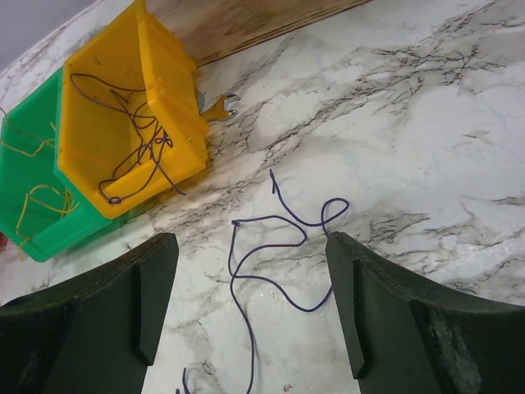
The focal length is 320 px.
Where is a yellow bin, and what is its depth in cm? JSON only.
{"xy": [107, 135], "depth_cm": 34.5}
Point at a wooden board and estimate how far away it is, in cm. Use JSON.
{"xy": [216, 29], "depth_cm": 36.9}
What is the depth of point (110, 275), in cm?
9.3
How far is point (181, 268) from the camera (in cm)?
30.0
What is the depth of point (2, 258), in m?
0.44
